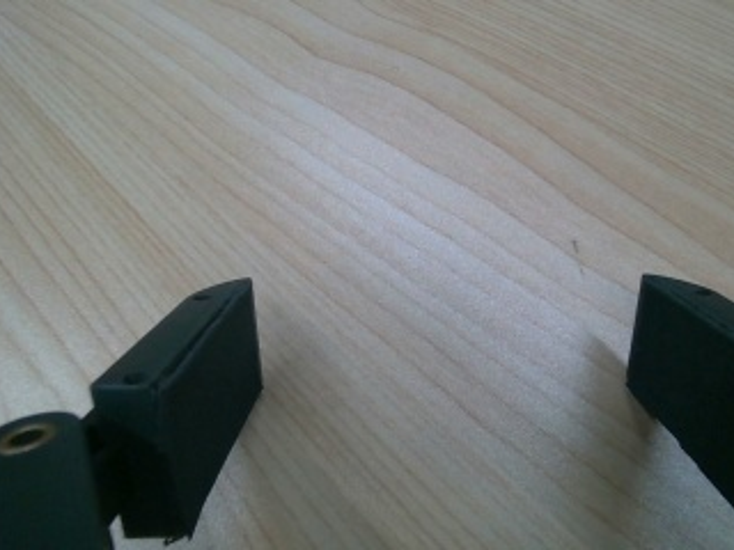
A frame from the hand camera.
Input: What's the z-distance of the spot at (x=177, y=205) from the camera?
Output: Roughly 12.9 cm
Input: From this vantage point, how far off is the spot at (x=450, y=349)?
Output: Roughly 10.6 cm
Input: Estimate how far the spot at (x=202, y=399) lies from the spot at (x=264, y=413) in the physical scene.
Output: Roughly 3.4 cm
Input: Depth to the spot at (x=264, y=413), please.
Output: Roughly 10.2 cm
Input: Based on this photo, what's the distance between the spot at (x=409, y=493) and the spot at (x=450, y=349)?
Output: Roughly 3.0 cm
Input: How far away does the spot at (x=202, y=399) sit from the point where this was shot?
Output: Roughly 7.0 cm
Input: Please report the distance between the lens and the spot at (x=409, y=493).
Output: Roughly 9.3 cm
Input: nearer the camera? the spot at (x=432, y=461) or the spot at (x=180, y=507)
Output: The spot at (x=180, y=507)
